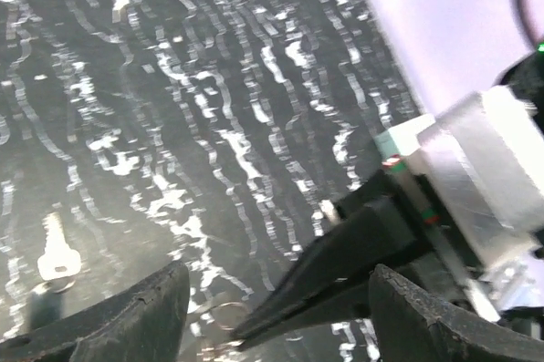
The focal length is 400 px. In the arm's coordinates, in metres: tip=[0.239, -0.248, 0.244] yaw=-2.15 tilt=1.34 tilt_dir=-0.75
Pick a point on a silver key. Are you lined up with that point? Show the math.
Silver key: at (58, 262)
Where the gripper would land if lowered vertically: (119, 333)
Gap right in the image ~ -0.054 m
Gap up in the image ~ 0.051 m
Image right, in the arm's axes = (cos(yaw), sin(yaw)) = (cos(-2.15), sin(-2.15)) = (-0.547, -0.837)
Image up, in the arm's axes = (-sin(yaw), cos(yaw)) = (0.837, -0.547)
Move = gap right * image right + gap up * image up = -0.054 * (-0.547, -0.837) + 0.051 * (0.837, -0.547) = (0.072, 0.017) m
New position = tip + move = (0.239, -0.248) + (0.072, 0.017) = (0.311, -0.231) m
Distance to move = sqrt(0.072**2 + 0.017**2) = 0.074 m
Lined up (within 0.02 m)? 0.074 >= 0.02, so no
